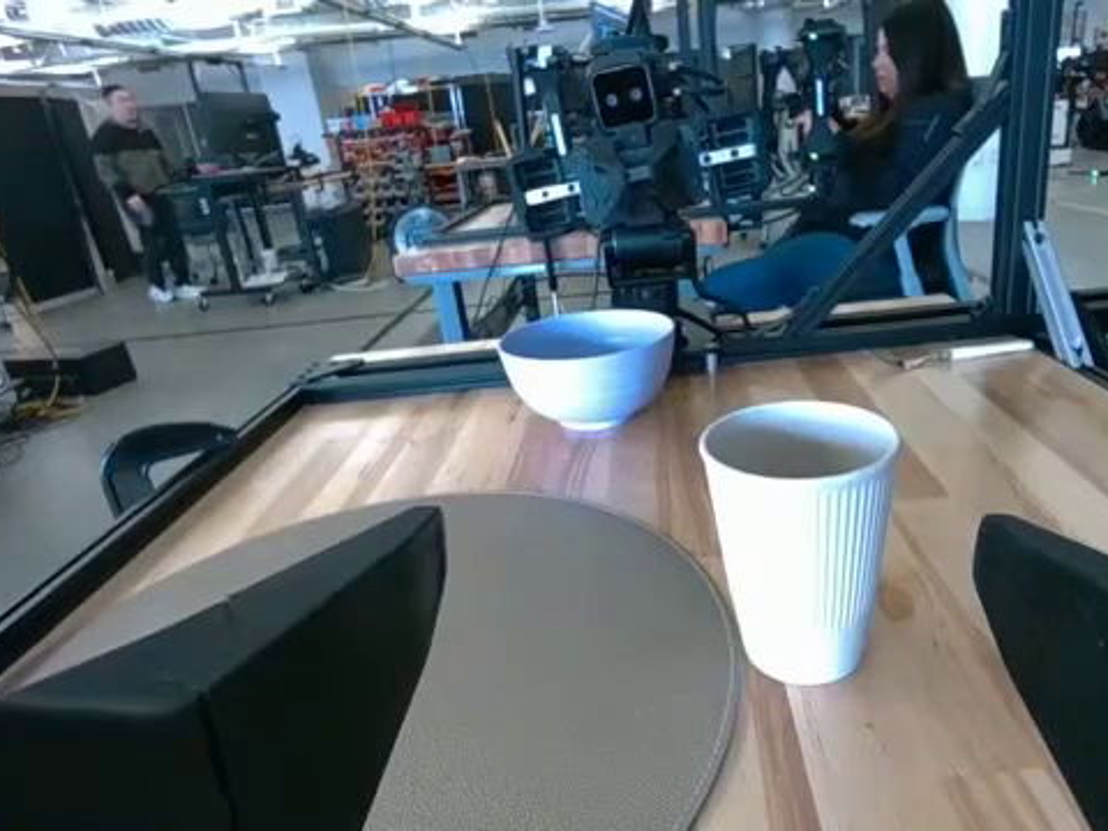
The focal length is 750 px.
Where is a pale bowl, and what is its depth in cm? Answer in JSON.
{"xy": [587, 372], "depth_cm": 59.0}
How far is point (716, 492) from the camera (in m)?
0.306
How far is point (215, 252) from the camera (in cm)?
455.3
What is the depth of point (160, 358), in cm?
434.5
